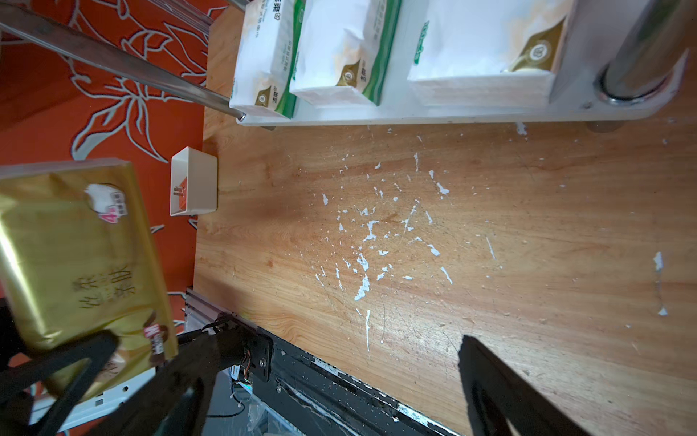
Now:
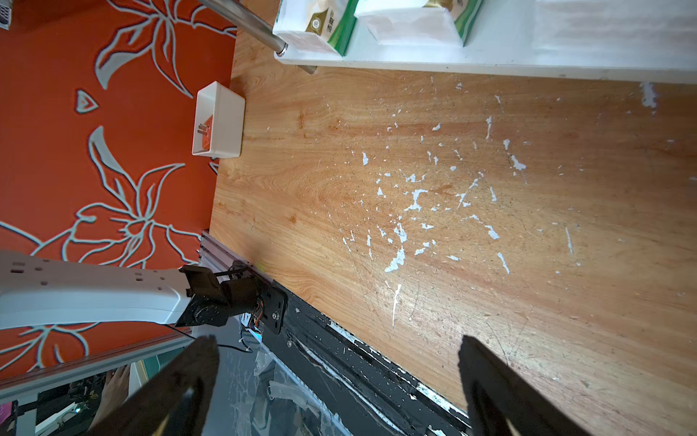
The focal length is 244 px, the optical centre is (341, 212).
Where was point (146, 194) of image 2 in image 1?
hidden
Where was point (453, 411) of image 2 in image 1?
[431, 425]
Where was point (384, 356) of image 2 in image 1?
[365, 383]
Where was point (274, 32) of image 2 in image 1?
[231, 106]
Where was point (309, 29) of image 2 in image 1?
[257, 103]
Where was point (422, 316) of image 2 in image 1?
[391, 337]
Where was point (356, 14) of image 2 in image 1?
[291, 91]
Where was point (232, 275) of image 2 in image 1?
[217, 328]
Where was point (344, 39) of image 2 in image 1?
[289, 106]
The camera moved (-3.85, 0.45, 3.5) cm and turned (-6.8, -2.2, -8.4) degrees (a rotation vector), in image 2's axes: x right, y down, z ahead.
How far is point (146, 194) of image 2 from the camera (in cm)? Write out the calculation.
Same point in image 1: hidden, so can't triangulate
Depth: about 59.6 cm
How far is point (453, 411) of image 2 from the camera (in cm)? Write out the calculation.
Same point in image 1: (431, 425)
Lens distortion: small, but non-square pixels can throw off triangulation
Depth: about 25.6 cm
